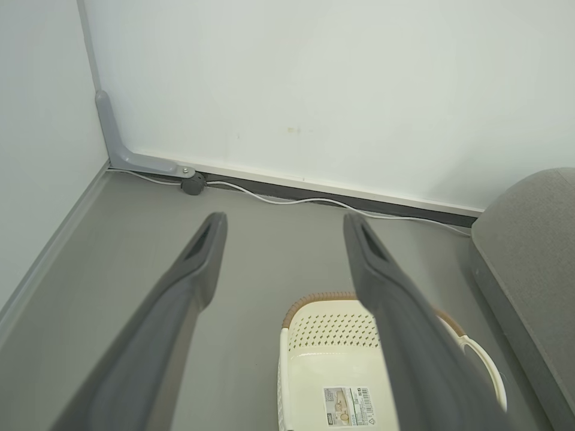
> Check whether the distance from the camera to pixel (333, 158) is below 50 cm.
No.
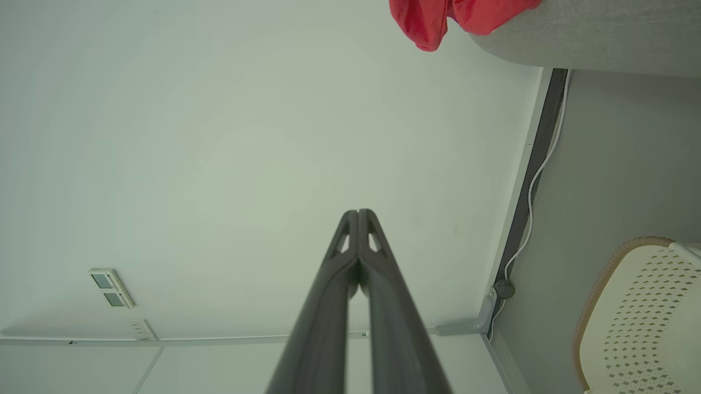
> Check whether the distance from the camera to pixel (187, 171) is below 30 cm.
No.
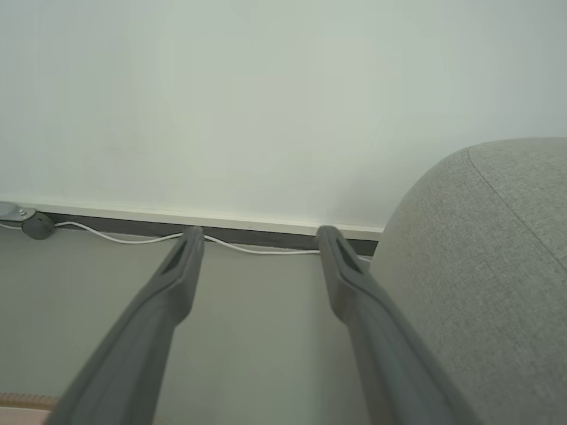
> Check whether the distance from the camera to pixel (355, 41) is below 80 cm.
Yes.
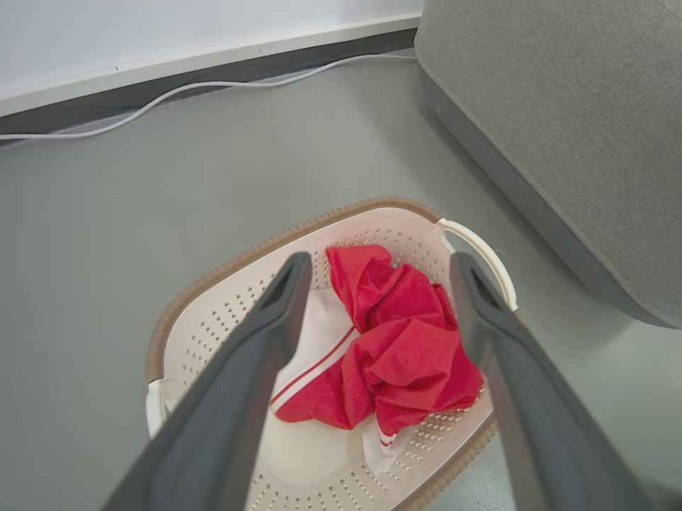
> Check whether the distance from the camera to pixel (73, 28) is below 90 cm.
Yes.
